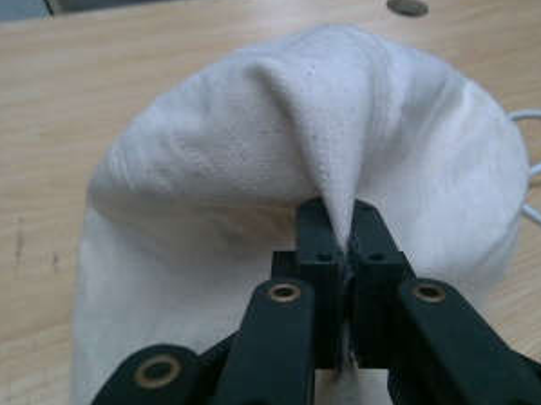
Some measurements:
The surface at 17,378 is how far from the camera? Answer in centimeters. 19.9 cm
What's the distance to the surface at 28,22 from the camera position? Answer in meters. 0.409 m
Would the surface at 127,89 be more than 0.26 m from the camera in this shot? Yes
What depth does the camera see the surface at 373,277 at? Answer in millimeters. 78 mm
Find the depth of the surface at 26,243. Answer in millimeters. 248 mm
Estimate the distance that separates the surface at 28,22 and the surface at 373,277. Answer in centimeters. 46.7 cm
